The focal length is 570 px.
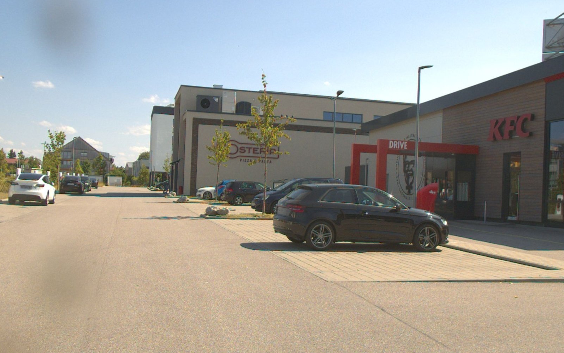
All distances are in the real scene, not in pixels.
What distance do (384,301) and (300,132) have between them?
43.9 m

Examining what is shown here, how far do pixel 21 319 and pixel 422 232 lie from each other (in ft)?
30.7

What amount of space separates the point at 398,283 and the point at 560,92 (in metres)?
17.5

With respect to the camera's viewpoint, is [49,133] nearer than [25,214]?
No

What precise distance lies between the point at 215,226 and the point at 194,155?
30.7 m

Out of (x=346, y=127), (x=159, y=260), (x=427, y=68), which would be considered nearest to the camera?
(x=159, y=260)

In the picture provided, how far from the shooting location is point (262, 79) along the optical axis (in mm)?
23597

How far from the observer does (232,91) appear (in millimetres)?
52761

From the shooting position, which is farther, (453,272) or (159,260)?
(159,260)

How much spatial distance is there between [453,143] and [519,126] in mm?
5483

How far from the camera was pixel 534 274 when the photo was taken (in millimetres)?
9816

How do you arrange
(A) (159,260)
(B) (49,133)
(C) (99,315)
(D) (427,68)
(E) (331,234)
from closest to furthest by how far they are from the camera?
1. (C) (99,315)
2. (A) (159,260)
3. (E) (331,234)
4. (D) (427,68)
5. (B) (49,133)

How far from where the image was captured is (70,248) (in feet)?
40.5

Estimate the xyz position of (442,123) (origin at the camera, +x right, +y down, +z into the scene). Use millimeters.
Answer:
(8683, -2721, 31107)

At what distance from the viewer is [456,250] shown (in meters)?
13.6

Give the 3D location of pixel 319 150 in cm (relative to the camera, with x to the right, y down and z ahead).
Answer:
(334, -226, 5125)

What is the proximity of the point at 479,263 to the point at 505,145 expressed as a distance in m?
15.9

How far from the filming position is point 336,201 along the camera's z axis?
14.1 m

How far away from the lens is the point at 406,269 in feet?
33.5

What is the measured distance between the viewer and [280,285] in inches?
320

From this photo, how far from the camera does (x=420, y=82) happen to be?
74.5ft

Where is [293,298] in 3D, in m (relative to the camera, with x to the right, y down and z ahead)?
(0.14, 1.48, 7.23)

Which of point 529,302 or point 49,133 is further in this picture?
point 49,133
